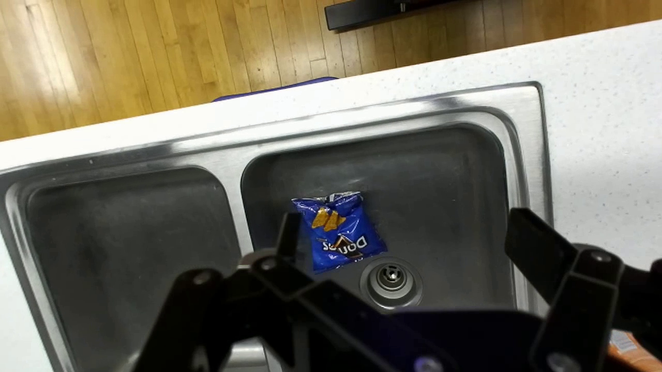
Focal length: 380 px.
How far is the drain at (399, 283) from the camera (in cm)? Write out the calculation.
Real span ≈ 11.1 cm
Endpoints: (359, 283), (421, 283)
Apparent span = 421 - 359 = 62 px
Depth = focal length × real span / apparent span = 380 × 11.1 / 62 = 68.0 cm
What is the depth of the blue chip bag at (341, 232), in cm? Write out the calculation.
Real span ≈ 11.8 cm
Endpoints: (330, 195), (350, 262)
Apparent span = √((350 - 330)² + (262 - 195)²) = 70 px
Depth = focal length × real span / apparent span = 380 × 11.8 / 70 = 64.1 cm
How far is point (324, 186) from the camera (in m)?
0.649
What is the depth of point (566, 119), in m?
0.449
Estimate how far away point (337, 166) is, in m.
0.637
